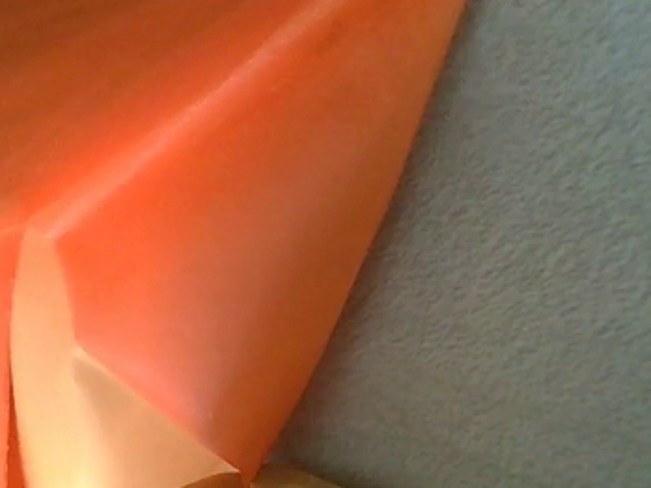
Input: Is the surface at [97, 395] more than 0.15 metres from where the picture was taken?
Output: No
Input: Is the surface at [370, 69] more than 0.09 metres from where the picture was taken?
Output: No
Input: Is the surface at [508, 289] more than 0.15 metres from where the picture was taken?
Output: No
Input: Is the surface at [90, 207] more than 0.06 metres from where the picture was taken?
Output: Yes
